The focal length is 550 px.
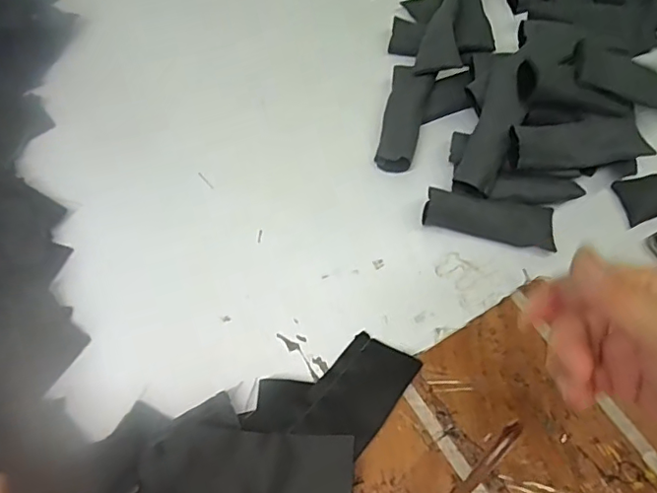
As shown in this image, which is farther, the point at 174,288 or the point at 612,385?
the point at 174,288

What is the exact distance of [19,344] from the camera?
0.411 m

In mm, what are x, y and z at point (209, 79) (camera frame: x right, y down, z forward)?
(-120, -170, 569)

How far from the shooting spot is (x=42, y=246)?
459 millimetres

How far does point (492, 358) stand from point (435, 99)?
245 mm

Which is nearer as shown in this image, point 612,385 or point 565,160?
point 612,385

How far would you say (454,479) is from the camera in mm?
349

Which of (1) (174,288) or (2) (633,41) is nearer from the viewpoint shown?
(1) (174,288)

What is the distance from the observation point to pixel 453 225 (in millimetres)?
446

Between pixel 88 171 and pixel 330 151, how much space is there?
0.219 metres

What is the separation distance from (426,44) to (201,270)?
28.1 centimetres

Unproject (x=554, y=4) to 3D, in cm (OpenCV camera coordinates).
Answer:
(22.7, -24.3, 54.1)

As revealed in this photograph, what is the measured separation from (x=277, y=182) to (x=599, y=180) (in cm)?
27.9

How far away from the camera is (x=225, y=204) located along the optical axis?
1.590ft

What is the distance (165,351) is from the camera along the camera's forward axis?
1.392 ft

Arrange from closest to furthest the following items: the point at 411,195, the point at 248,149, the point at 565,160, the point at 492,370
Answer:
1. the point at 492,370
2. the point at 565,160
3. the point at 411,195
4. the point at 248,149

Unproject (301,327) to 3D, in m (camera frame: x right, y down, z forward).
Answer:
(-0.020, 0.062, 0.421)

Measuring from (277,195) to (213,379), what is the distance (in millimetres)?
164

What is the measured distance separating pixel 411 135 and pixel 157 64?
28.9 centimetres

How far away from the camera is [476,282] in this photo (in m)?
0.427

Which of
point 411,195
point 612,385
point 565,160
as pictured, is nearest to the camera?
point 612,385

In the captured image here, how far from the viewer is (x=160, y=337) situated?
430 millimetres

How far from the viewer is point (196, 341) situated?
0.425 metres
